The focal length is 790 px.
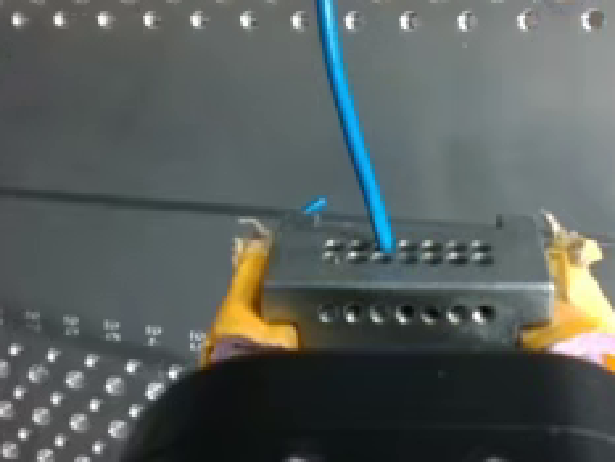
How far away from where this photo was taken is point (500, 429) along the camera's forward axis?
0.076 meters

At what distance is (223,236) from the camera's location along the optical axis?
31.1cm

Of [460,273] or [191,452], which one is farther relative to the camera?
[460,273]

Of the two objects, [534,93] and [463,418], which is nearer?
[463,418]

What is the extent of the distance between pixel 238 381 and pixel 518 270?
46 millimetres

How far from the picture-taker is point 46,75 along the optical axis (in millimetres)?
327

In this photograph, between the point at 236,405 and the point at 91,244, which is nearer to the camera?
the point at 236,405

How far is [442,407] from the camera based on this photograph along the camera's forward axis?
0.080 metres

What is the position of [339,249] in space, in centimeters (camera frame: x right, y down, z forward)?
(0.5, 0.3, 11.9)

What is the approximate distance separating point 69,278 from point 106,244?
0.025 meters

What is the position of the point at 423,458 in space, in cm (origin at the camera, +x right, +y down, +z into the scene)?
(1.1, 2.2, 7.5)

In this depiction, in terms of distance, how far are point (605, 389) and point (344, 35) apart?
21.0 centimetres

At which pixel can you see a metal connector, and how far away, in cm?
(402, 278), 11.2 cm

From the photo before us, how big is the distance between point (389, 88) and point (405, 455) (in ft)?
0.687

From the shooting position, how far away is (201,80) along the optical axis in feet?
0.983

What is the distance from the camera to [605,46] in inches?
9.41

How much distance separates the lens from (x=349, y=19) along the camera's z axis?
0.272 m

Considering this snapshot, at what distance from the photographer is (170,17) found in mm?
299
